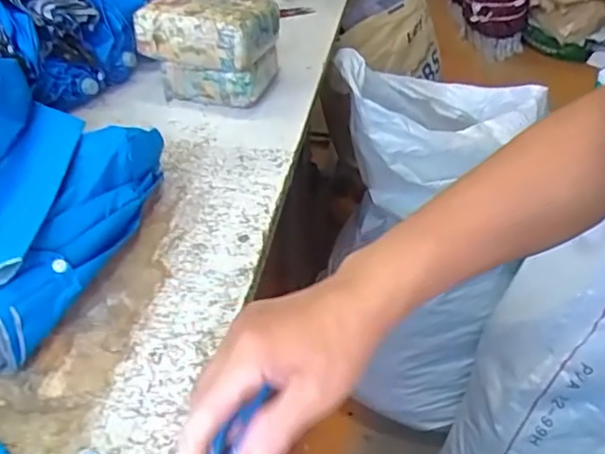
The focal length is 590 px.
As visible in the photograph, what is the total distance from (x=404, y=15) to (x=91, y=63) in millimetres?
846

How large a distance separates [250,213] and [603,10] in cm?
223.3

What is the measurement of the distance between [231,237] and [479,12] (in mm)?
2191

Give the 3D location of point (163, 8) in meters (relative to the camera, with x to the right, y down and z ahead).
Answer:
(-0.169, -0.267, 0.712)

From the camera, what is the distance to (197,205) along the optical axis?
609 mm

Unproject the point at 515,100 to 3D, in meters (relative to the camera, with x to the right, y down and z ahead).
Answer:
(0.436, -0.259, 1.202)

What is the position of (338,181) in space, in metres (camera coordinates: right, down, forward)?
(0.109, -0.137, 1.779)

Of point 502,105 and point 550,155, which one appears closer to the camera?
point 550,155

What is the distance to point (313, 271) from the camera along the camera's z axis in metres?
1.843

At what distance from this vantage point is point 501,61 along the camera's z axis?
8.231 ft

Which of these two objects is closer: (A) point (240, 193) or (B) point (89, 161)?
(B) point (89, 161)

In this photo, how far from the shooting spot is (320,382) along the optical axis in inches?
12.05

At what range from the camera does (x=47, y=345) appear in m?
0.471

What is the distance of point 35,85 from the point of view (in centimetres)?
71.5

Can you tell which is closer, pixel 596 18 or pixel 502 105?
pixel 502 105

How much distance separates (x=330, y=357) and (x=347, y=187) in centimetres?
152.6

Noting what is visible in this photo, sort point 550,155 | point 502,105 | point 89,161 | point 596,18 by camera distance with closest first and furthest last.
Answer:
point 550,155, point 89,161, point 502,105, point 596,18

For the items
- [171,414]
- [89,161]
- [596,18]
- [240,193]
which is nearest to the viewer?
[171,414]

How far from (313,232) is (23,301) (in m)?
1.367

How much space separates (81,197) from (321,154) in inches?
59.08

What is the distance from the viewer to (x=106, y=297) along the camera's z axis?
1.687ft

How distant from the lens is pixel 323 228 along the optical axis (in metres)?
1.804

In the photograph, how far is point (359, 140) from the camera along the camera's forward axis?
0.975 metres
